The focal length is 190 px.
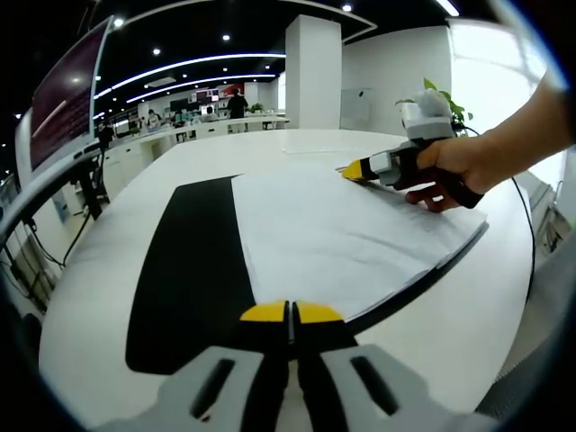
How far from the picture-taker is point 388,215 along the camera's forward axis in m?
0.206

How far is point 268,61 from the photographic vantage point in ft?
15.024

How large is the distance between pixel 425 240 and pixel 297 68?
2981 mm

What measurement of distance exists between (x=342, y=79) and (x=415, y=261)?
410.7 centimetres

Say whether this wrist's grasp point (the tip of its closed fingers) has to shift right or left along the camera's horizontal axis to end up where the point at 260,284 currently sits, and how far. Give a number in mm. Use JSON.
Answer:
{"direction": "left", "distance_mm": 26}

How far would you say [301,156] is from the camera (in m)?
0.460

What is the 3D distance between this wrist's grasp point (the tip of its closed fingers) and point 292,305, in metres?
0.003

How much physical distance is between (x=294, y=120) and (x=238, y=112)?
190.0cm

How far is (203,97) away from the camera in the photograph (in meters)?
3.739

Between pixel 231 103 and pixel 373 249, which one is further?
pixel 231 103

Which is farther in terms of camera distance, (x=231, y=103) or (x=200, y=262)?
(x=231, y=103)

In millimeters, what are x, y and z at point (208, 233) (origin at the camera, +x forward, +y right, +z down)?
(192, -89, 19)

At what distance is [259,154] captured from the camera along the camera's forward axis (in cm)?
48.9

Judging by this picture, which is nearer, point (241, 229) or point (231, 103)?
point (241, 229)

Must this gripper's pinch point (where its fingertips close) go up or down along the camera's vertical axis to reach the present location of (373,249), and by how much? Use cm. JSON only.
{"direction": "up", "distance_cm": 2.8}

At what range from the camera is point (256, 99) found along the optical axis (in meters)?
5.724

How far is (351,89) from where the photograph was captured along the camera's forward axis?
9.329ft

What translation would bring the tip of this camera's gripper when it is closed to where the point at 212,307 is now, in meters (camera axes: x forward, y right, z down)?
(0.002, -0.059, 0.007)

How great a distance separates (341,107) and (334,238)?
386.9 cm

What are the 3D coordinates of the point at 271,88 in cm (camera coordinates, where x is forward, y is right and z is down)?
(565.3, -66.7, -454.9)

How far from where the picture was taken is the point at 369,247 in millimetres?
163

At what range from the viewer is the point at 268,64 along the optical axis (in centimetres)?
472.9

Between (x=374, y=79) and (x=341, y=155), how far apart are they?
10.199 feet

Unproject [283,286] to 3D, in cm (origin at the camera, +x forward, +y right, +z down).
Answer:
(13.4, -0.5, 5.2)

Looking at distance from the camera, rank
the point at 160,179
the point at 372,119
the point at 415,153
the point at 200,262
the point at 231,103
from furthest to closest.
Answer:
the point at 231,103, the point at 372,119, the point at 160,179, the point at 415,153, the point at 200,262

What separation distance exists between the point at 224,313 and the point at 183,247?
3.71 inches

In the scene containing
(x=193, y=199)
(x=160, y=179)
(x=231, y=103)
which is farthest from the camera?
(x=231, y=103)
